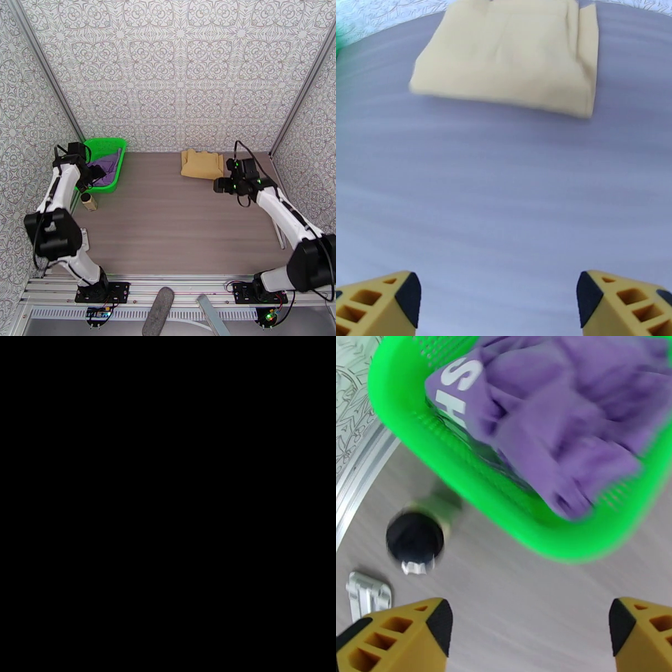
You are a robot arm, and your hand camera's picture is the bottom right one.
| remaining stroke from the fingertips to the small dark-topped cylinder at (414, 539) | 5.8 cm |
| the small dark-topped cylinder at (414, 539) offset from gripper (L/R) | 7.4 cm to the left |
